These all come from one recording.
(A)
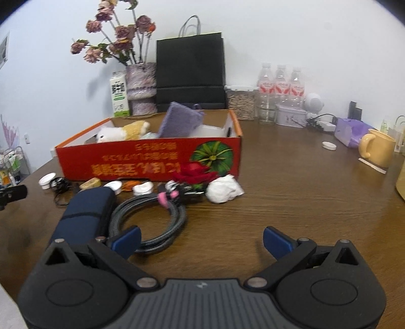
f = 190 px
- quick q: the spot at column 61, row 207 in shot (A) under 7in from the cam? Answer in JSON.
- {"answer": false}
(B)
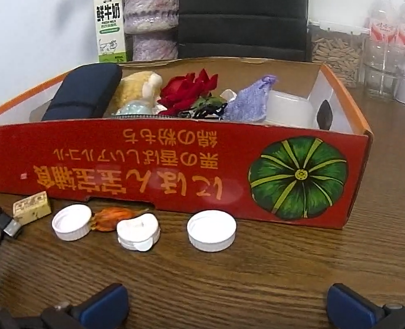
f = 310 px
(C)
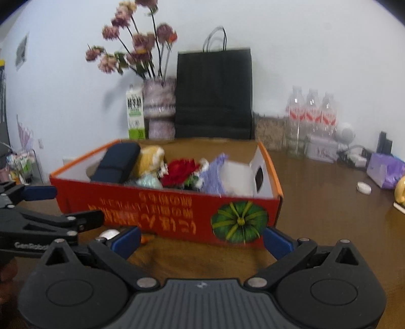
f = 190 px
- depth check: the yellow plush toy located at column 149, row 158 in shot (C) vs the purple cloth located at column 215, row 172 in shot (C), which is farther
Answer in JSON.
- {"answer": "yellow plush toy"}
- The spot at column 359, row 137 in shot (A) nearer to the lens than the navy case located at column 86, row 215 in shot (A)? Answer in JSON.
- {"answer": false}
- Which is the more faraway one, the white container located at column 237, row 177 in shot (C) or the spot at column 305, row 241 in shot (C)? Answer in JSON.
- {"answer": "white container located at column 237, row 177 in shot (C)"}
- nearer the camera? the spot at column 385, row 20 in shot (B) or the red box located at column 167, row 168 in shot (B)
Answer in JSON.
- {"answer": "red box located at column 167, row 168 in shot (B)"}
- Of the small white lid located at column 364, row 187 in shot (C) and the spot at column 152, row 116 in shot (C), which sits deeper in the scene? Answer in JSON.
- {"answer": "spot at column 152, row 116 in shot (C)"}
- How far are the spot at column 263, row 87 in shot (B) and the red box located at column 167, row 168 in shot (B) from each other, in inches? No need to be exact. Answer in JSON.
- {"answer_in": 5}
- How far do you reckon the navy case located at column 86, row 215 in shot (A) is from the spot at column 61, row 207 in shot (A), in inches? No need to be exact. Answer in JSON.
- {"answer_in": 4}
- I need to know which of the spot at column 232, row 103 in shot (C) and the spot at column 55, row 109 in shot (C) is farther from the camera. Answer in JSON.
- {"answer": "spot at column 55, row 109 in shot (C)"}
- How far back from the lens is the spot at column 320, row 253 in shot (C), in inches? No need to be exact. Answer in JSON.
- {"answer_in": 3}
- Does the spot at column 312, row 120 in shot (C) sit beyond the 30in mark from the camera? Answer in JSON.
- {"answer": false}
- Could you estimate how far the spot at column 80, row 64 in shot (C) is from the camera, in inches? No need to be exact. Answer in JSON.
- {"answer_in": 29}
